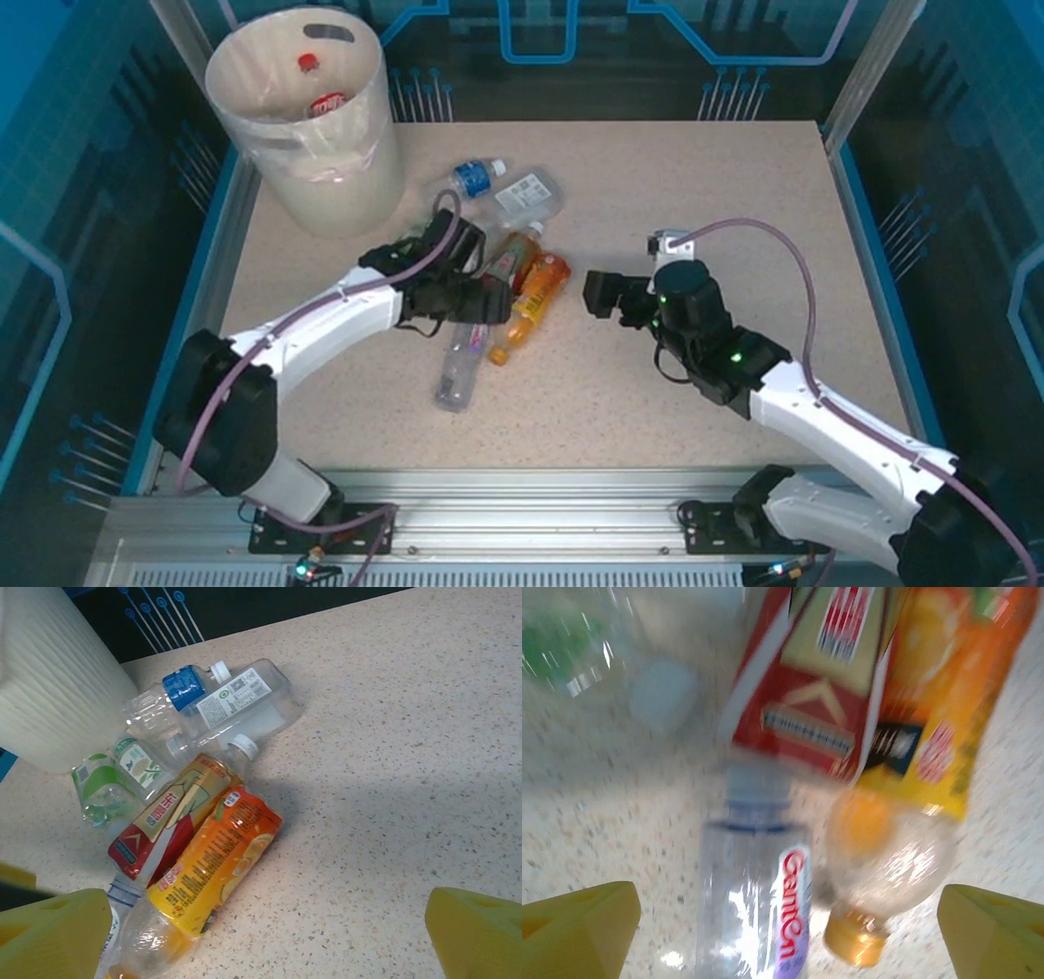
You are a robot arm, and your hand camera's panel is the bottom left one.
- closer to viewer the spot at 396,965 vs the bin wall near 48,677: the spot at 396,965
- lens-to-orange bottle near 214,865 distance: 10.3 inches
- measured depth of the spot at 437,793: 11.1 inches
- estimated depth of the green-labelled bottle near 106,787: 14.6 inches
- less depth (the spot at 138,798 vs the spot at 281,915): the spot at 281,915
